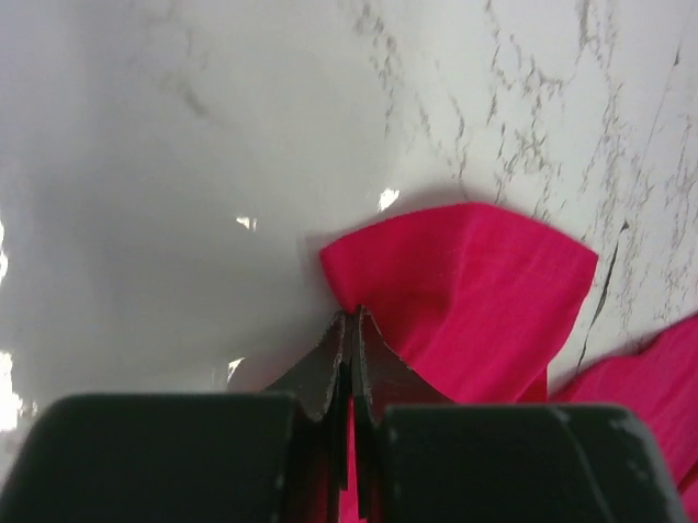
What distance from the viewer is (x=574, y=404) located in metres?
0.03

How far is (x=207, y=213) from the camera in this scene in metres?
0.12

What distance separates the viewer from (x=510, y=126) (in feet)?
0.53

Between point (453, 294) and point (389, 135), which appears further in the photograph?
point (453, 294)

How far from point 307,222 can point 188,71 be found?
52 millimetres

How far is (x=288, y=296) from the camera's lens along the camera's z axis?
5.44 inches

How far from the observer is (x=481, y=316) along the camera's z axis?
0.18 m

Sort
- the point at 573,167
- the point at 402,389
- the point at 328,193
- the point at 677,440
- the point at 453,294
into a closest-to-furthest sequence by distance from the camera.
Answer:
the point at 402,389 < the point at 328,193 < the point at 453,294 < the point at 573,167 < the point at 677,440

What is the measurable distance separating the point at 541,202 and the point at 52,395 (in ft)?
0.62

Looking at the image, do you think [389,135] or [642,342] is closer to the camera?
[389,135]

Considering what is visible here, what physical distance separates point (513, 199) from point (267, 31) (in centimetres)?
11.6

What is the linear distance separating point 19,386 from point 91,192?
53 millimetres

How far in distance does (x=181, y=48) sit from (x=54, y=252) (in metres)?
0.06

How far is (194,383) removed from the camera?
0.13m

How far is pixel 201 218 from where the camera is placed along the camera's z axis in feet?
0.38

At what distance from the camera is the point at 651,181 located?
22.7cm

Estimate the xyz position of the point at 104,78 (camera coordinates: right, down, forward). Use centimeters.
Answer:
(-5.4, -4.1, 9.6)

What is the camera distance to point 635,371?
29.0 centimetres

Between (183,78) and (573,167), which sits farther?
(573,167)

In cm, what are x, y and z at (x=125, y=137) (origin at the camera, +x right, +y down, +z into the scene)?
(-5.3, -2.9, 10.2)

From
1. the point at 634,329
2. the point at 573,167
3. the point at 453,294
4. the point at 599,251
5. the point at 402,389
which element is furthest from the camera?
the point at 634,329

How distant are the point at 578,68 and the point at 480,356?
12.7 cm

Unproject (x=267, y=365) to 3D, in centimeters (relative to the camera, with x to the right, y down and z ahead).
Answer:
(-2.7, 3.4, 14.2)
